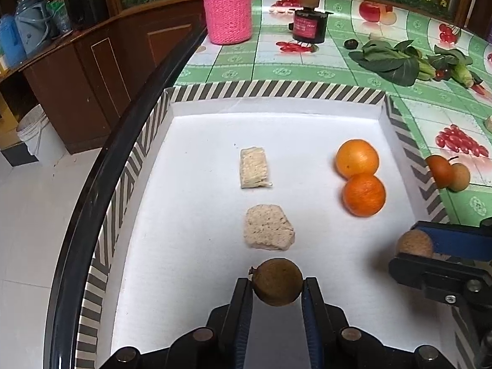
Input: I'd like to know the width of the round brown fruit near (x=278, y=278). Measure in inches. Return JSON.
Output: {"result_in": 0.9}
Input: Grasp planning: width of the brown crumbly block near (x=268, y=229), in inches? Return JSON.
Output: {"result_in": 1.2}
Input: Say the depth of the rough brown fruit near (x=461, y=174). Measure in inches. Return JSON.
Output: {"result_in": 7.5}
